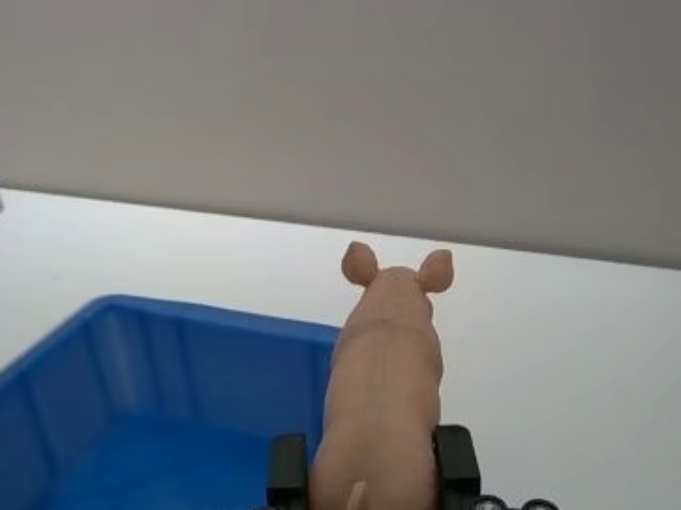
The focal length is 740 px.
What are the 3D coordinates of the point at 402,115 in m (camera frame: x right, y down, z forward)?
(0.046, -0.104, 0.551)

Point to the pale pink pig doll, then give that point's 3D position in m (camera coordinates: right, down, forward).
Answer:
[381,400], at (0.009, 0.032, 0.160)

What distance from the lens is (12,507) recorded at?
13.10 inches

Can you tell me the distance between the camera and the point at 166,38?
1.927 feet

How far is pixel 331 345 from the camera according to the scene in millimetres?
344

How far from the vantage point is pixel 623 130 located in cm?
50.0

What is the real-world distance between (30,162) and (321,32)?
327 millimetres

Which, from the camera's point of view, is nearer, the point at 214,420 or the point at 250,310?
the point at 214,420

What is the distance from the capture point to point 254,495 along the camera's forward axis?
1.152 feet

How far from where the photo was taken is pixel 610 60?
482mm

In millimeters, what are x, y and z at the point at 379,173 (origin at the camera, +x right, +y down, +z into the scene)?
(31, -64, 580)

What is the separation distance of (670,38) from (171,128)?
1.274ft

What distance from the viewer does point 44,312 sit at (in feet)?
1.692

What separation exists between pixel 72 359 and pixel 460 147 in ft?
1.034

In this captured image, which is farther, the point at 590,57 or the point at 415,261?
the point at 415,261

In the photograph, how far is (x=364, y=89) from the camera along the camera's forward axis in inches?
21.70

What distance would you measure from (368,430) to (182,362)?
0.809 ft

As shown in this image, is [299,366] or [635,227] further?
[635,227]
